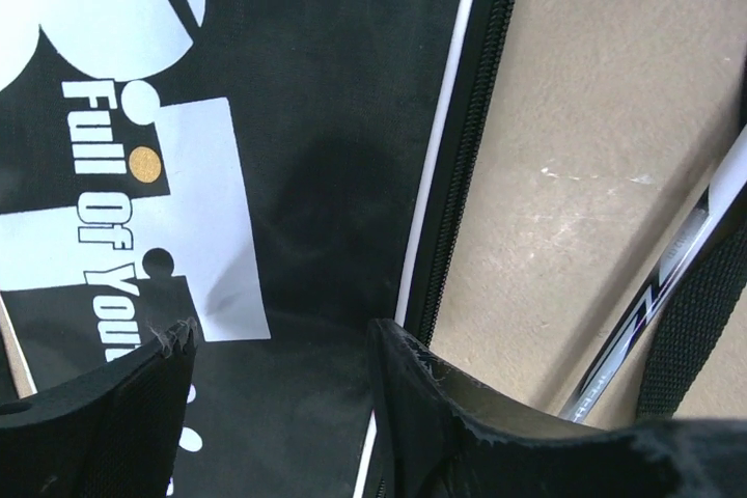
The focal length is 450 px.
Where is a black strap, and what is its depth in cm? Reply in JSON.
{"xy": [697, 311], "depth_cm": 14.2}
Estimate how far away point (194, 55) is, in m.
0.131
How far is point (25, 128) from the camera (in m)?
0.144
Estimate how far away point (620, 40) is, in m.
0.123
